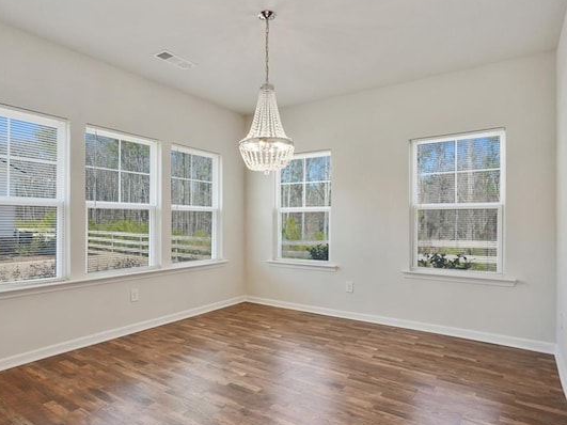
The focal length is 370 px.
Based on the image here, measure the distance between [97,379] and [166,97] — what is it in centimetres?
304

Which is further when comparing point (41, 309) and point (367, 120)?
point (367, 120)

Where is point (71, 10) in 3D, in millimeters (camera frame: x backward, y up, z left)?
(-2712, 1519, 1596)

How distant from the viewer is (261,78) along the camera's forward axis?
4.11 meters

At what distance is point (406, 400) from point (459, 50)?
3.02 meters

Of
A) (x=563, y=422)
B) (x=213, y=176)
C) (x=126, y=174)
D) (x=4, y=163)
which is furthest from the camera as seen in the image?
(x=213, y=176)

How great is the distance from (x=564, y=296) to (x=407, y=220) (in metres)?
1.61

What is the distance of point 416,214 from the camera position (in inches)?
171

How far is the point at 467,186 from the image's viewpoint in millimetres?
4054

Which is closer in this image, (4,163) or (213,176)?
(4,163)

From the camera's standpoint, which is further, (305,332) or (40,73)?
(305,332)

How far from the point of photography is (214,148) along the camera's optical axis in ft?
16.4

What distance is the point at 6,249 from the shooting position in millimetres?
2963

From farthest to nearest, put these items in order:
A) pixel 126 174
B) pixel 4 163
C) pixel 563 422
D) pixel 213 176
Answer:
pixel 213 176 > pixel 126 174 > pixel 4 163 > pixel 563 422

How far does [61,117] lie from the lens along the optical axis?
3282mm

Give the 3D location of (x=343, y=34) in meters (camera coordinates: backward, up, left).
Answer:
(-3.17, 1.49, -0.49)

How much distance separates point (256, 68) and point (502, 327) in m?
3.55

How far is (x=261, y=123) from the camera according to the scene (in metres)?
2.91

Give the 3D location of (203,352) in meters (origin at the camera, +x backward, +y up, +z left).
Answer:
(-3.35, -1.27, 0.73)

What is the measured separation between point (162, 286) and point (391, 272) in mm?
2657

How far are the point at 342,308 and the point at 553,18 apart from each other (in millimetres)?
3448

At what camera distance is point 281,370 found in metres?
3.00

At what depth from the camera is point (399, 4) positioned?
275 cm
